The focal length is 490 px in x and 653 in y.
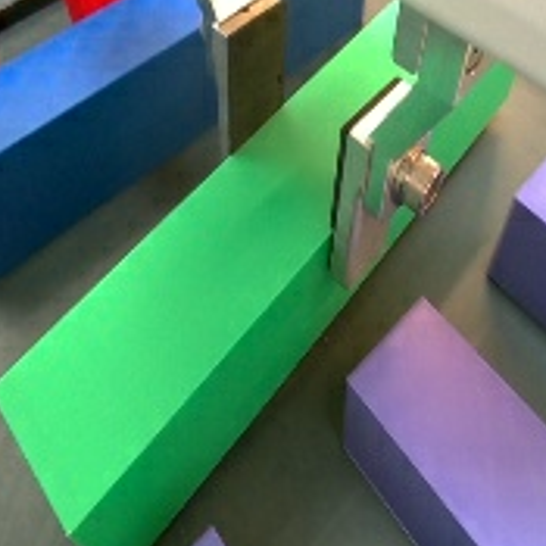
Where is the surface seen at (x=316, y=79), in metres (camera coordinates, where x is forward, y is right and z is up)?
(0.180, 0.016, 0.053)

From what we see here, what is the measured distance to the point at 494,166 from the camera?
0.201 metres

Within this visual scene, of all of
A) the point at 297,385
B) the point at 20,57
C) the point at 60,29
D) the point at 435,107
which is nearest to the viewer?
the point at 435,107

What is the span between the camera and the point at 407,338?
13.1cm

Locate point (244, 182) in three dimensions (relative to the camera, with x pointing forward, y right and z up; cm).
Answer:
(15.8, -0.9, 2.2)

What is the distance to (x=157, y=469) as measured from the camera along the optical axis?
13.0cm

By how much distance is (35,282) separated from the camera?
18.5cm

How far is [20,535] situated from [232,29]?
0.422 ft

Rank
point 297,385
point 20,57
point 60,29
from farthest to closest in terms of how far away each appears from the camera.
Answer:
point 60,29 > point 20,57 > point 297,385

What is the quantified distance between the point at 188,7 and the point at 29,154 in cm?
7.6

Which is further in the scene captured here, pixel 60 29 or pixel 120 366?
pixel 60 29

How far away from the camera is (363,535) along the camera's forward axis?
0.449 feet

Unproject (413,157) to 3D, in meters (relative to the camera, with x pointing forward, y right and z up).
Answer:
(0.127, 0.036, 0.022)

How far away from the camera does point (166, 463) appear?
13.2 cm

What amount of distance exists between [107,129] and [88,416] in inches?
3.73

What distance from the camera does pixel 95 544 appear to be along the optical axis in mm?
122

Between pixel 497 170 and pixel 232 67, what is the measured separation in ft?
0.379

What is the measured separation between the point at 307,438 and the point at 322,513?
18mm

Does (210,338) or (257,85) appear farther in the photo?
(257,85)

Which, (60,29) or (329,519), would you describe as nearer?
(329,519)

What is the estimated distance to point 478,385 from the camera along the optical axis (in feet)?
0.406

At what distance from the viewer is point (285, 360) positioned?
0.165 metres

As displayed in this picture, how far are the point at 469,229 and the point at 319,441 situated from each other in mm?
87
